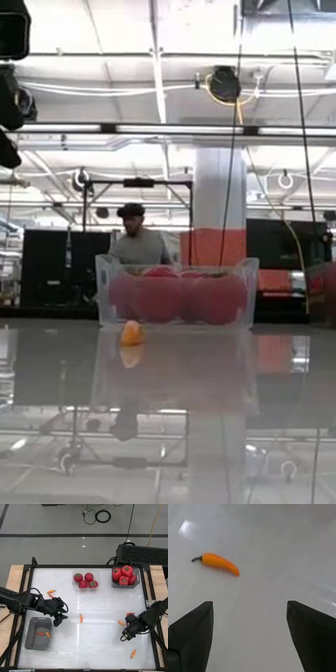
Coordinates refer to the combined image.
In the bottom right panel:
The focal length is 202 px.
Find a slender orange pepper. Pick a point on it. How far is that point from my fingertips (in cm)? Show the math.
Where the fingertips would meet: at (249, 613), depth ≈ 11.0 cm
Slender orange pepper: at (219, 563), depth ≈ 25.0 cm
Forward = object depth − fingertip depth = 25.0 − 11.0 = 14.0 cm
Right of the fingertips ≈ -2.5 cm
Down from the fingertips ≈ -3.8 cm
Distance = √(forward² + right² + down²) = √(14.0² + (-2.5)² + (-3.8)²) = 14.7 cm
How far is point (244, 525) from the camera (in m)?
0.289
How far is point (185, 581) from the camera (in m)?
0.236
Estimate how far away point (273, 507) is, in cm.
31.8
